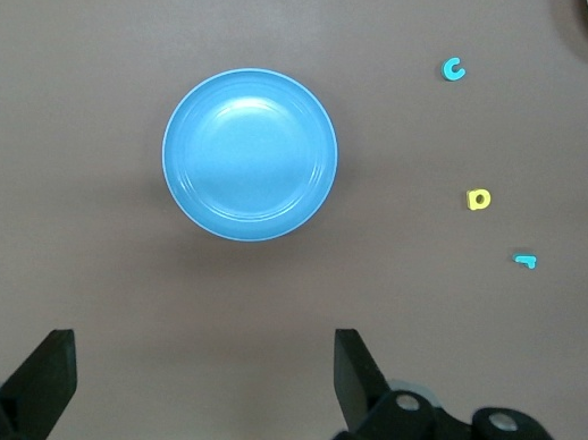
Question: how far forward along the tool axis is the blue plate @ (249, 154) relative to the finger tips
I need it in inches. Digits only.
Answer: 14.1

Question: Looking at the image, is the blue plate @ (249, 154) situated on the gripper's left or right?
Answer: right

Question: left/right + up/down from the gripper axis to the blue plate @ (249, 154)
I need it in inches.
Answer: right by 1.1, up by 2.1

